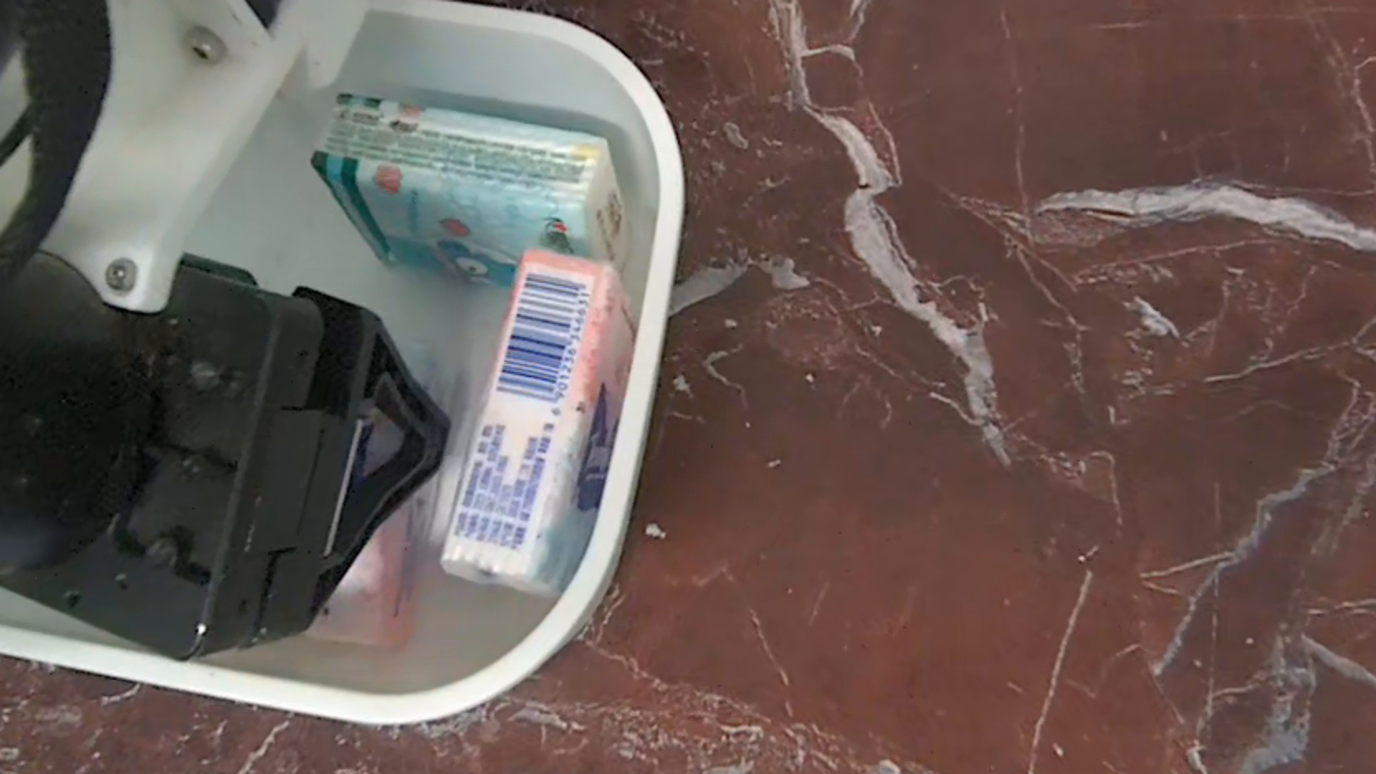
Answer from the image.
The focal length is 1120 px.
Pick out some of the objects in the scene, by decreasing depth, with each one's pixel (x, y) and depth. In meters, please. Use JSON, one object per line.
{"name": "teal tissue pack", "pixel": [462, 194], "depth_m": 0.286}
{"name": "pink tissue pack", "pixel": [536, 458], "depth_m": 0.261}

